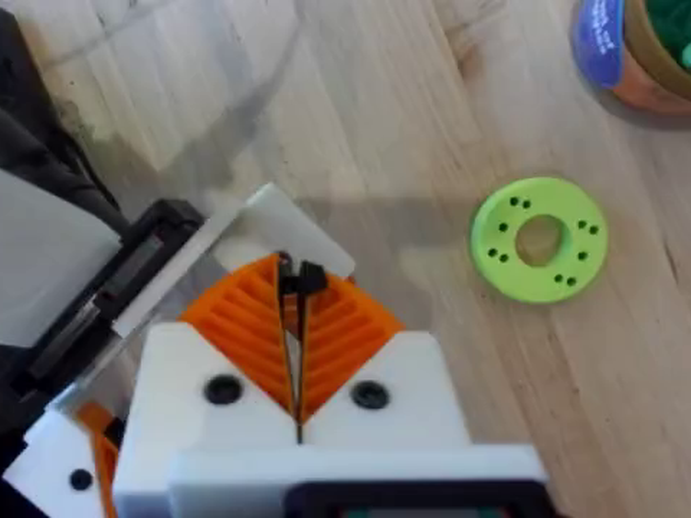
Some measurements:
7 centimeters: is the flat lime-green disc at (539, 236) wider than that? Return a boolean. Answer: true
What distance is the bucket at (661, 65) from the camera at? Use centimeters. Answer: 27.9
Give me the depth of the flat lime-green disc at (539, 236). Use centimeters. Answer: 38.0
